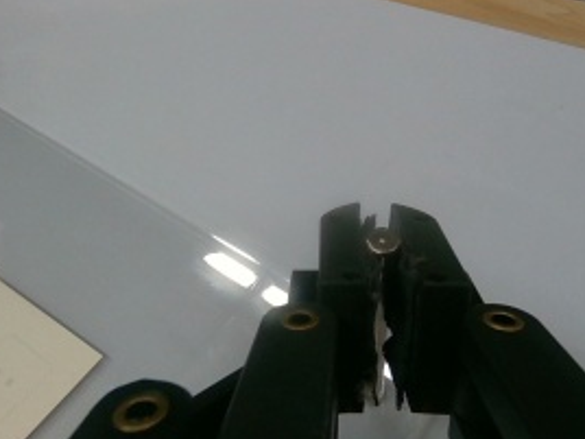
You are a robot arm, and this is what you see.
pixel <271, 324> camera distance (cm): 7
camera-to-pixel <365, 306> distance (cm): 8
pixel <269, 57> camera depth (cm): 26
